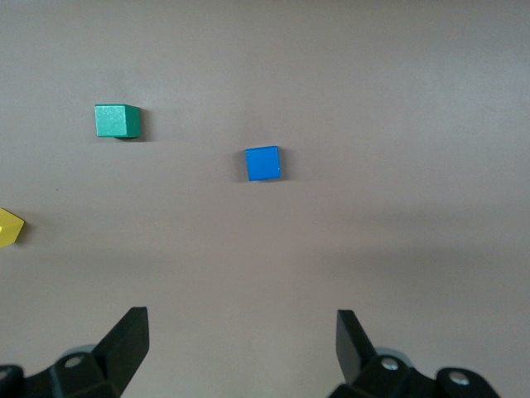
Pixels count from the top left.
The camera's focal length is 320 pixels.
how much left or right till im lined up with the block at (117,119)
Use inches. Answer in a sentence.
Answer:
To line the gripper up with the block at (117,119), it needs to move 8.6 inches left.
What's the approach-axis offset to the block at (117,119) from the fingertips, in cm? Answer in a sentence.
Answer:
The forward distance from the fingertips along the gripper's pointing direction to the block at (117,119) is 35.2 centimetres.
